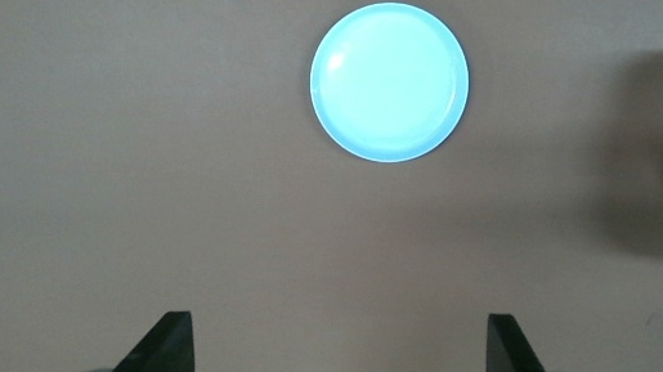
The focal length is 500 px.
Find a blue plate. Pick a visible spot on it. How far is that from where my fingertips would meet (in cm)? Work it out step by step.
Where the fingertips would meet: at (339, 342), depth ≈ 16.4 cm
Blue plate: at (388, 76), depth ≈ 59.7 cm
Ahead = object depth - fingertip depth = 59.7 - 16.4 = 43.3 cm
Right of the fingertips ≈ 3.1 cm
Down from the fingertips ≈ -15.4 cm
Straight-line distance = √(ahead² + right² + down²) = √(43.3² + 3.1² + (-15.4)²) = 46.1 cm
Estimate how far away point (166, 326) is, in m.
0.139
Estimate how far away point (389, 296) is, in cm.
64.0
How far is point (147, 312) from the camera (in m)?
0.644
